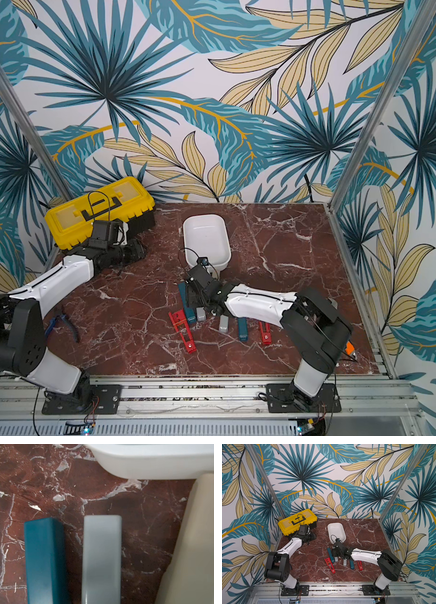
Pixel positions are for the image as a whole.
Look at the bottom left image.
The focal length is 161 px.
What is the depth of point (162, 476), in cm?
12.3
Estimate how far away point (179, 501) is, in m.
0.135
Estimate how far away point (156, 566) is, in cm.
13.4
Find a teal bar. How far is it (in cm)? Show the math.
Position in the image: (45, 569)
Edges: (27, 596), (69, 593)
Span in pixels = √((69 - 27)² + (596 - 593)²) = 42 px
True span ≈ 3.4 cm
Depth = focal length · true span / span in pixels = 161 · 3.4 / 42 = 13.0 cm
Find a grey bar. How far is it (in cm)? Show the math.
Position in the image: (101, 577)
Edges: (81, 592), (120, 593)
Span in pixels = √((120 - 81)² + (593 - 592)²) = 39 px
True span ≈ 2.6 cm
Depth = focal length · true span / span in pixels = 161 · 2.6 / 39 = 10.7 cm
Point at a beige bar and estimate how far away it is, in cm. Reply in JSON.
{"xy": [207, 557], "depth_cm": 9.6}
